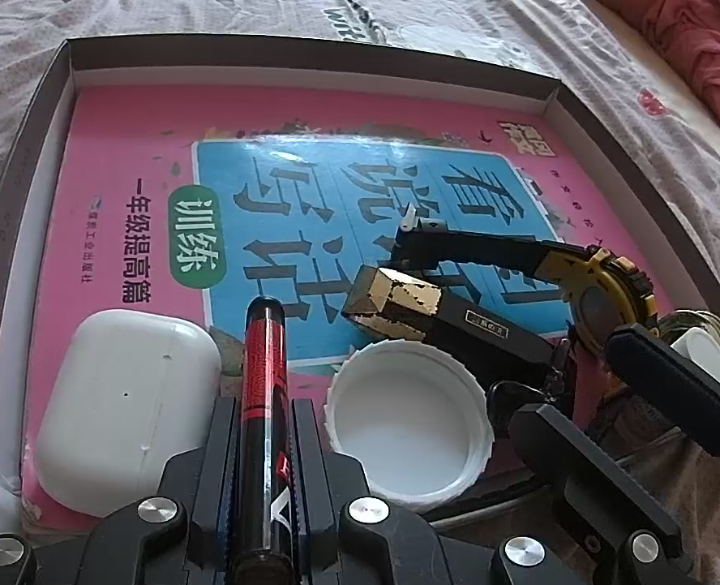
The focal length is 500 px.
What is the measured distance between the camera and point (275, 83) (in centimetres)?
24.7

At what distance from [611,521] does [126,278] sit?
16.0 centimetres

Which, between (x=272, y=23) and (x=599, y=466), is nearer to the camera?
(x=599, y=466)

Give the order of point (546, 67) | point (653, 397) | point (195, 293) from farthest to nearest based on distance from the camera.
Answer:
point (546, 67) → point (195, 293) → point (653, 397)

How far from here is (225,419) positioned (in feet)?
0.350

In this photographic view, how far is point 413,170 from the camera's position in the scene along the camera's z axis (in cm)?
23.3

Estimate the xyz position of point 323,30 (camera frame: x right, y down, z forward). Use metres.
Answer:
(-0.020, -0.189, 0.327)

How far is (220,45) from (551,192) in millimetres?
191

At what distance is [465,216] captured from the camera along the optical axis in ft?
0.732

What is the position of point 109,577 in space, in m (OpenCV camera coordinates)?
(-0.034, 0.042, 0.057)

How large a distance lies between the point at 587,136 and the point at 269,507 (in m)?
0.290

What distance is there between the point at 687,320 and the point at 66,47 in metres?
0.298

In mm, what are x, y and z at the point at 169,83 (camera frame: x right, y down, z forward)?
(-93, -107, 226)

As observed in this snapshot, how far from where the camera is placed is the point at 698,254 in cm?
21.9

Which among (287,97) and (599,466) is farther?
(287,97)

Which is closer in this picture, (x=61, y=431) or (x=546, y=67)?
(x=61, y=431)

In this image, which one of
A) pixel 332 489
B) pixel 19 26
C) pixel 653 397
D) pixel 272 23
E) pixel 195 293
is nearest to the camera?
pixel 332 489

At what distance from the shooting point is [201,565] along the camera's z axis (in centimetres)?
6.9

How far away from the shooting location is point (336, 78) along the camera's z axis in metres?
0.256

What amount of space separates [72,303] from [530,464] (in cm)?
14.5

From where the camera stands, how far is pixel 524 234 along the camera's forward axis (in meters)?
0.229

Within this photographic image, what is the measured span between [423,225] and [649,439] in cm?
11.8

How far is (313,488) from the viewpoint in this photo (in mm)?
87
